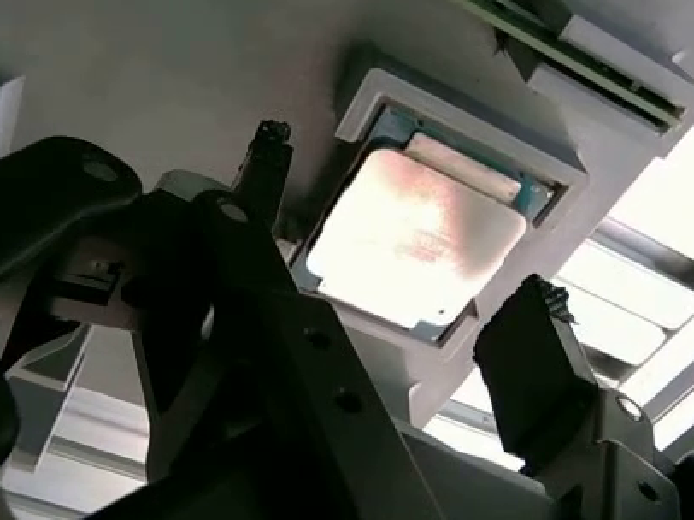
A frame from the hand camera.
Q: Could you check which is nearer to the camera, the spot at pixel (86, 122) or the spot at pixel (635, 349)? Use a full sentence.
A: In this photo, of the spot at pixel (86, 122) and the spot at pixel (635, 349), the one closer to the camera is the spot at pixel (86, 122).
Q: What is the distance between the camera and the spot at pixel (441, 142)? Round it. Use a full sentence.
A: The spot at pixel (441, 142) lies at roughly 15cm from the camera.
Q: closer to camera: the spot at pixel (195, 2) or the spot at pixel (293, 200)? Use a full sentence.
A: In this photo, of the spot at pixel (195, 2) and the spot at pixel (293, 200), the one closer to the camera is the spot at pixel (195, 2).
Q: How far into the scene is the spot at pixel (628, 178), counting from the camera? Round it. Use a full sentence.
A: The distance from the camera to the spot at pixel (628, 178) is 17cm.
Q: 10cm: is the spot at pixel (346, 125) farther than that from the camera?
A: yes
